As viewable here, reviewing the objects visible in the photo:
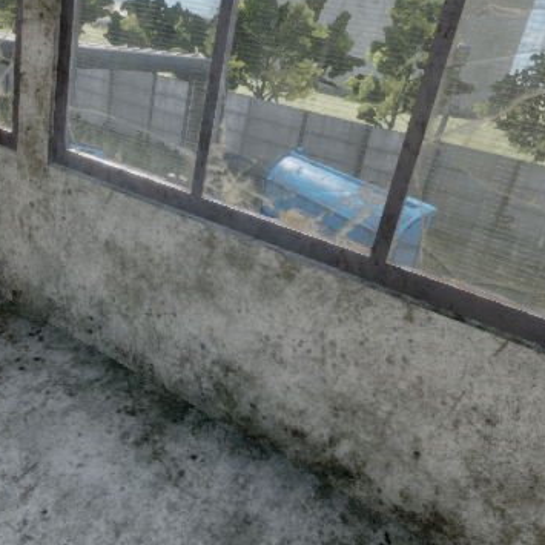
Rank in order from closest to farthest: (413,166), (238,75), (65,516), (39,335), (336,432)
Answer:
1. (413,166)
2. (65,516)
3. (336,432)
4. (39,335)
5. (238,75)

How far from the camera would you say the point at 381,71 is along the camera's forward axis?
24691 mm

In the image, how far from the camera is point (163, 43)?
99.1 feet

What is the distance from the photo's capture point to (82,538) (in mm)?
1561

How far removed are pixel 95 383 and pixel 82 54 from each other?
1141 cm

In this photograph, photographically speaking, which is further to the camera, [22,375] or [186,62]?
[186,62]

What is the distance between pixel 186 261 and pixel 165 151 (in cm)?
2254

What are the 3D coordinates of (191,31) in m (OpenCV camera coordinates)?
(-4.36, -12.93, 24.44)

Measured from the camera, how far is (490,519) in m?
1.76

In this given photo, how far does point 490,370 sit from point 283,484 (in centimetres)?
85

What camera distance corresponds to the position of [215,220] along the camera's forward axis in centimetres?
185

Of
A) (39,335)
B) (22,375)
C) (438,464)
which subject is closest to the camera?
(438,464)

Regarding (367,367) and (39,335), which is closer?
(367,367)

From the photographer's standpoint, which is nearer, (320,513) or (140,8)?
(320,513)

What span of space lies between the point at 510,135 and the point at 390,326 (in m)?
24.7

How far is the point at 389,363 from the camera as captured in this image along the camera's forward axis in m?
1.72

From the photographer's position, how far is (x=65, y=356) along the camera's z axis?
2.23m

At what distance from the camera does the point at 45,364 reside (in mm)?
2156

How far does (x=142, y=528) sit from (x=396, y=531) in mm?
869

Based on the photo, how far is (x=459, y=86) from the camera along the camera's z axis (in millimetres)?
23843

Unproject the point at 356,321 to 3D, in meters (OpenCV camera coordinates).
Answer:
(0.27, 0.15, 1.72)

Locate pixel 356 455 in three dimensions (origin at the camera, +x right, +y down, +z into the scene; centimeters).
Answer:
(29, 63, 189)

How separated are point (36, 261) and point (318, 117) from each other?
20595 mm
